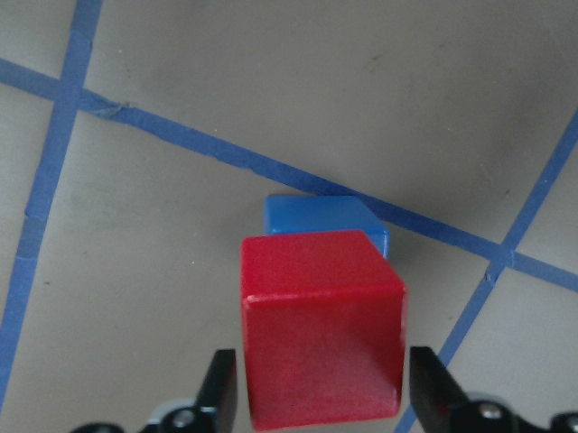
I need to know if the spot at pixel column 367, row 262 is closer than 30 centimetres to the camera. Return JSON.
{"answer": true}
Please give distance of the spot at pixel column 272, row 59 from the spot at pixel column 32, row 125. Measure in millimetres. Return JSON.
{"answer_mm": 112}
